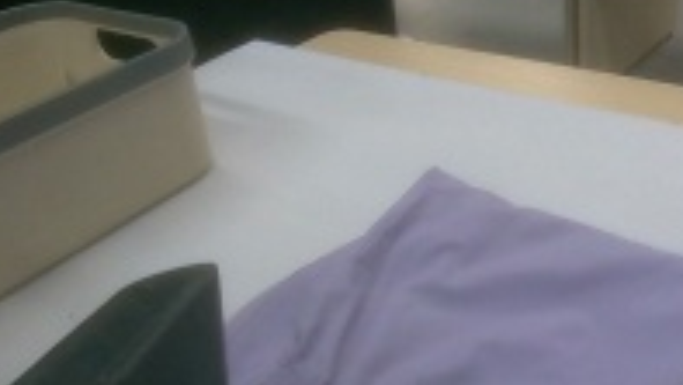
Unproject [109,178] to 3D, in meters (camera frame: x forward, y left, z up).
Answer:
(0.451, 0.130, 0.007)

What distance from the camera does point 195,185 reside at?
1.627 ft

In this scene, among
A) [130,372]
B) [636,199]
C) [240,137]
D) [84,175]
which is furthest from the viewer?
[240,137]

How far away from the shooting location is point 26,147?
1.338 feet

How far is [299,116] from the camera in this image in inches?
21.95

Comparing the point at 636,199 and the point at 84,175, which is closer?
the point at 636,199

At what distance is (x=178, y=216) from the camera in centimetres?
46.6

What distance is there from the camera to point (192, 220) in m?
0.46

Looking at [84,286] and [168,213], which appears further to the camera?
[168,213]

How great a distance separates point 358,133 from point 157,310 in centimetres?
44.2

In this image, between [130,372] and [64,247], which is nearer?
[130,372]

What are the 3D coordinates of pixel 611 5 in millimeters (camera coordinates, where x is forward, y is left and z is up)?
(1912, -700, 484)

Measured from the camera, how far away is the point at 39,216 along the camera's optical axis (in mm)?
425

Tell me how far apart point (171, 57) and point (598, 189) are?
256mm

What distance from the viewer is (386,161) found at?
1.577 feet

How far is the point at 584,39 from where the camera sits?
1862 millimetres

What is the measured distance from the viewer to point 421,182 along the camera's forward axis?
14.96 inches

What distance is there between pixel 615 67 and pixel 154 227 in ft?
5.96

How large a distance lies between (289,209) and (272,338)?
0.424ft

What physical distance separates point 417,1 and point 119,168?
8.373 ft

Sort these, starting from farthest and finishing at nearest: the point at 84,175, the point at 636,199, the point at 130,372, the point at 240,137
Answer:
the point at 240,137
the point at 84,175
the point at 636,199
the point at 130,372

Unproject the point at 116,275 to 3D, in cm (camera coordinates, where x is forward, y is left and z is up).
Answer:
(42.3, 12.0, -4.6)

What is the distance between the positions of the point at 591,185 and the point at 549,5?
2.37 m
